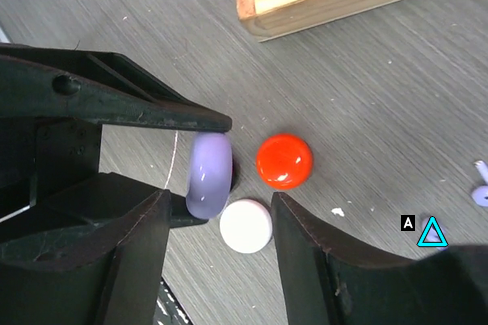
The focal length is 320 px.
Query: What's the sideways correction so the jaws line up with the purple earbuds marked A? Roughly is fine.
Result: right by 156 millimeters
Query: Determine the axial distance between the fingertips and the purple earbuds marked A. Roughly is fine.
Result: approximately 26 millimeters
